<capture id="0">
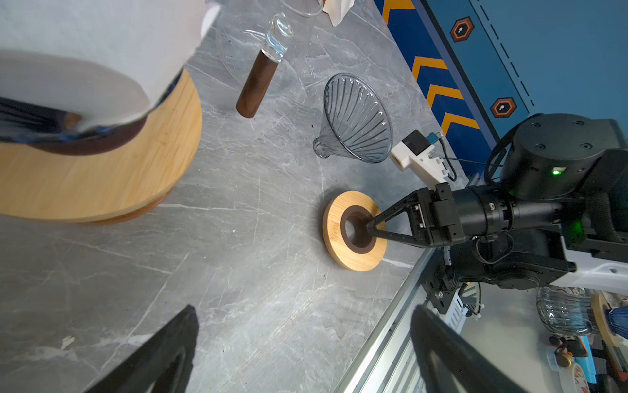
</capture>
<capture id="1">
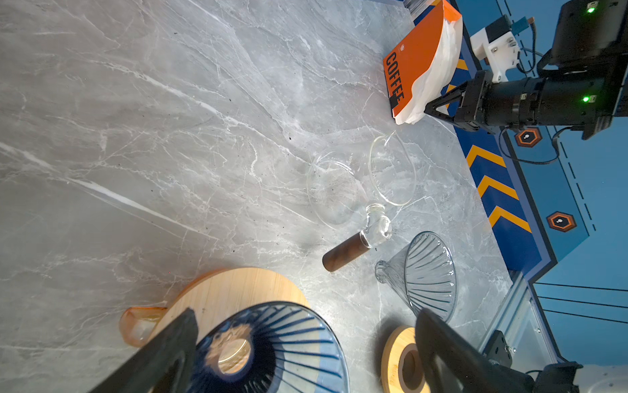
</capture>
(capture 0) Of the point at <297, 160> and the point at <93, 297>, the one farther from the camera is the point at <297, 160>.
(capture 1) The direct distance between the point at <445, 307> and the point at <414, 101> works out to 0.32 meters.
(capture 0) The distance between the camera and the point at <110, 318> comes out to 0.17 meters.
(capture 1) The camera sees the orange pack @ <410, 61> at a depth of 0.41 meters.
